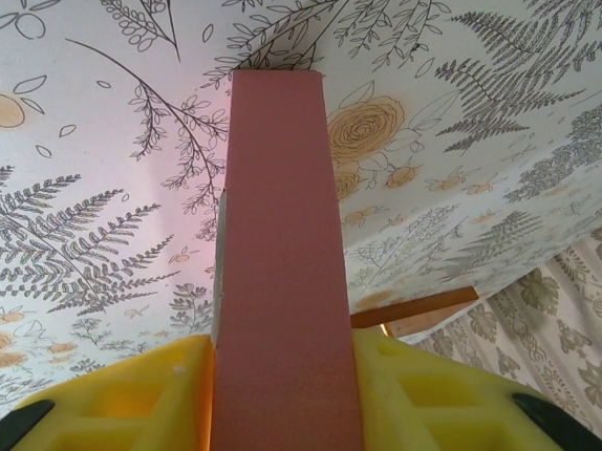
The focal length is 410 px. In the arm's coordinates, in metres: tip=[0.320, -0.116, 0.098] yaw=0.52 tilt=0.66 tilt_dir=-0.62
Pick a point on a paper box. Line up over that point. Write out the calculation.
Paper box: pixel (277, 210)
Spot straight below the gripper: (195, 99)
Error right in the image ≈ 0.010 m
Error up in the image ≈ 0.013 m, ignoring height (the point only appears below the landing spot because of the viewpoint)
Image right, in the arm's axes = (cos(yaw), sin(yaw)) = (cos(0.52), sin(0.52)) = (0.868, 0.497)
Image up, in the arm's axes = (-sin(yaw), cos(yaw)) = (-0.497, 0.868)
Move = error right × image right + error up × image up = 0.010 × (0.868, 0.497) + 0.013 × (-0.497, 0.868) = (0.002, 0.016) m
Target = tip + move = (0.320, -0.116) + (0.002, 0.016) = (0.322, -0.100) m
Distance to move = √(0.002² + 0.016²) = 0.016 m
Lined up to begin with (within 0.02 m)? 0.016 < 0.02, so yes
